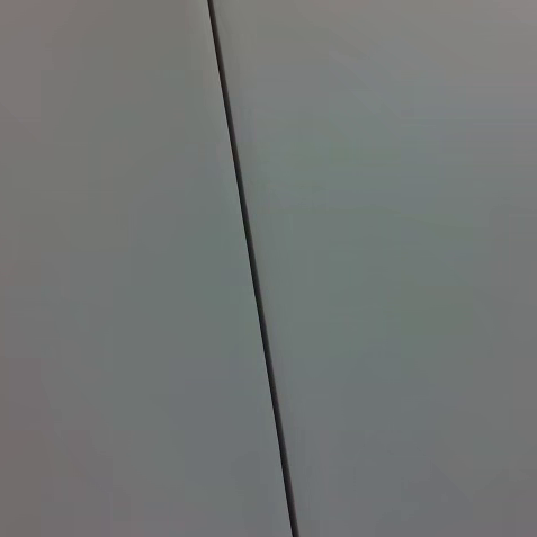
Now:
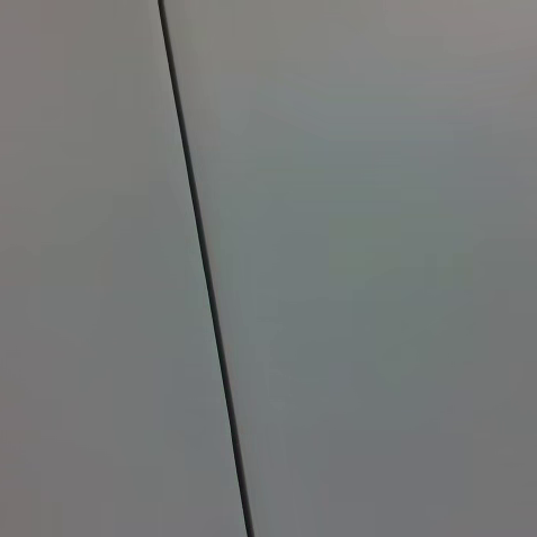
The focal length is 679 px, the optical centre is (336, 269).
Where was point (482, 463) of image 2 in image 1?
[528, 494]
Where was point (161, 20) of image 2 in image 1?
[218, 59]
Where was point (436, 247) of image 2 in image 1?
[481, 278]
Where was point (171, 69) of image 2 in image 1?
[227, 105]
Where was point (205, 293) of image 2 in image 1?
[257, 320]
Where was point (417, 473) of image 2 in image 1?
[463, 502]
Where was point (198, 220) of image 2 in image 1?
[251, 249]
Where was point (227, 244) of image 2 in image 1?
[279, 273]
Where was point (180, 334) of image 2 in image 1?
[234, 360]
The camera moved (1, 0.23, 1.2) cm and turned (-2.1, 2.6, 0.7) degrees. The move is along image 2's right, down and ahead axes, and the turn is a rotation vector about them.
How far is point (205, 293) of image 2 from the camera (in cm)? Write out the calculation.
In image 1: (257, 320)
Lens distortion: small
Corrected for the turn = (257, 320) rotated by (2.1, -2.6, -0.7) degrees = (226, 296)
Parallax in x = 226 − 205 = 21 px
Pixels from centre = 226 − 336 = -110 px
Depth = (focal length × move right − pixels from centre × move ahead) ÷ parallax = (679 × 1 − (-110) × 1.2) ÷ 21 = (679 − (-132)) ÷ 21 = 811 ÷ 21 = 38.6 cm
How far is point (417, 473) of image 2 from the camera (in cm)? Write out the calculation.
In image 1: (463, 502)
Lens distortion: small
Corrected for the turn = (463, 502) rotated by (2.1, -2.6, -0.7) degrees = (433, 472)
Parallax in x = 433 − 417 = 16 px
Pixels from centre = 433 − 336 = 97 px
Depth = (focal length × move right − pixels from centre × move ahead) ÷ parallax = (679 × 1 − 97 × 1.2) ÷ 16 = (679 − 116.4) ÷ 16 = 562.6 ÷ 16 = 35.2 cm
